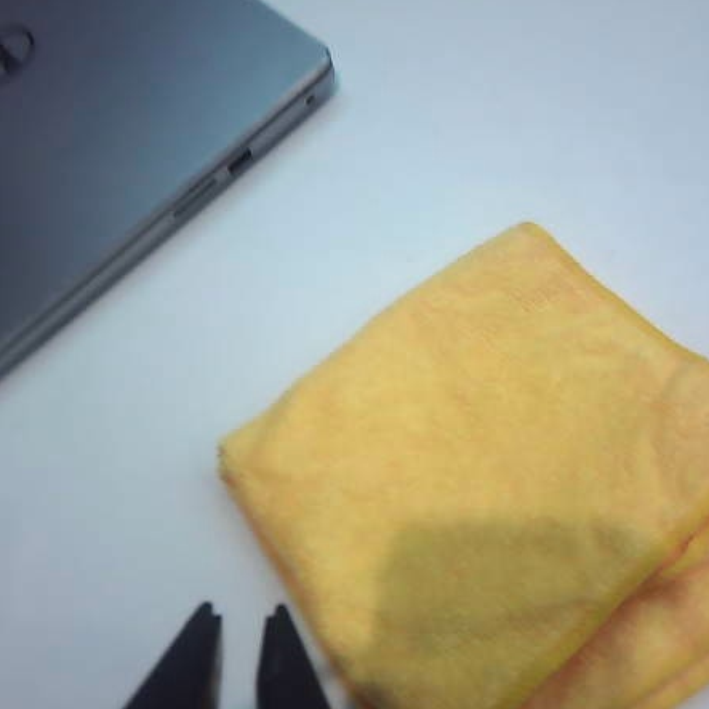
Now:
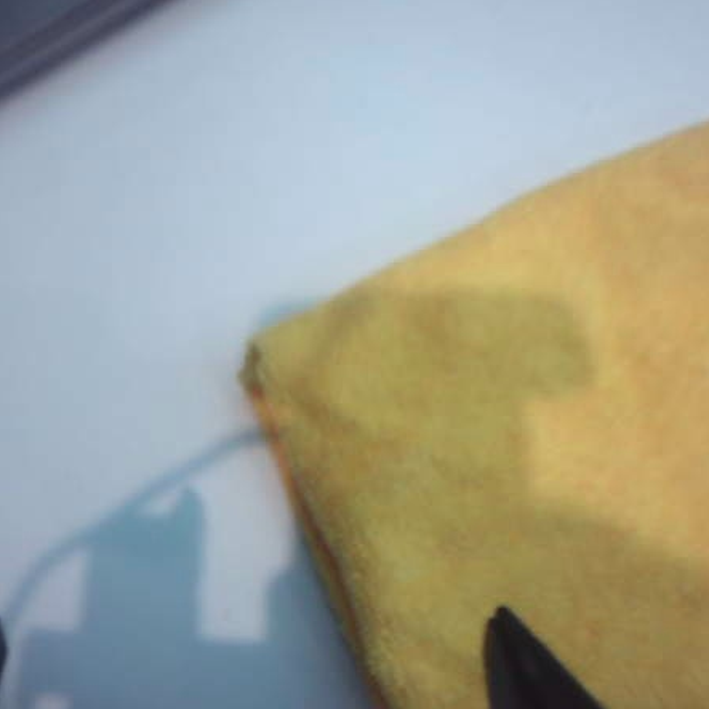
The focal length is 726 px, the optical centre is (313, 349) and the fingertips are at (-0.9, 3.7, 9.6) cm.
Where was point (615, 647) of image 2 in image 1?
[474, 582]
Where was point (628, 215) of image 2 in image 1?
[433, 314]
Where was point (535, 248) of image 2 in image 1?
[383, 347]
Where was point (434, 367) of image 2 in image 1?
[333, 430]
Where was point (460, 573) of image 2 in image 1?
[369, 559]
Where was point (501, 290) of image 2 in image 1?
[368, 376]
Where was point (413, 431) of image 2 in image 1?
[326, 473]
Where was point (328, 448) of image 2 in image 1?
[274, 497]
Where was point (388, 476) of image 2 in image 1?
[313, 504]
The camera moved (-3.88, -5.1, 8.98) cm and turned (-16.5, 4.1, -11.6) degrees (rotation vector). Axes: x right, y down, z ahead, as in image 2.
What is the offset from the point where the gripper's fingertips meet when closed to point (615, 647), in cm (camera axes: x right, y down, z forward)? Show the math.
Match in image 1: (474, 582)
Lens distortion: small
Corrected for the turn = (474, 582) rotated by (16.5, -4.1, 11.6) degrees = (387, 386)
Parallax in y = 386 - 647 = -261 px
Pixels from centre = 386 - 349 = 37 px
Depth = (focal length · move down - pixels from centre · move ahead) / parallax = (726 · (-5.1) - 37 · 8.98) / (-261) = (-3702.6 - 332.26) / (-261) = -4034.86 / (-261) = 15.5 cm
Right of the camera = (x - centre x) · depth / focal length = (615 - 313) · 15.5 / 726 = 6.4 cm
Down from the camera = (y - centre y) · depth / focal length = (647 - 349) · 15.5 / 726 = 6.4 cm
Offset = (right, down, depth) - fingertips = (6.4, 6.4, 15.5) - (-0.9, 3.7, 9.6) = (7.3, 2.7, 5.9) cm
Between the fingers? no
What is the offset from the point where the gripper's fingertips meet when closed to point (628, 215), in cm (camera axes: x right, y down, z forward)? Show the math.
Match in image 1: (433, 314)
Lens distortion: small
Corrected for the turn = (433, 314) rotated by (16.5, -4.1, 11.6) degrees = (412, 120)
Parallax in x = 412 - 628 = -216 px
Pixels from centre = 412 - 313 = 99 px
Depth = (focal length · move right - pixels from centre · move ahead) / parallax = (726 · (-3.88) - 99 · 8.98) / (-216) = (-2816.88 - 889.02) / (-216) = -3705.9 / (-216) = 17.2 cm
Right of the camera = (x - centre x) · depth / focal length = (628 - 313) · 17.2 / 726 = 7.5 cm
Down from the camera = (y - centre y) · depth / focal length = (215 - 349) · 17.2 / 726 = -3.2 cm
Offset = (right, down, depth) - fingertips = (7.5, -3.2, 17.2) - (-0.9, 3.7, 9.6) = (8.4, -6.9, 7.6) cm
Between the fingers? no
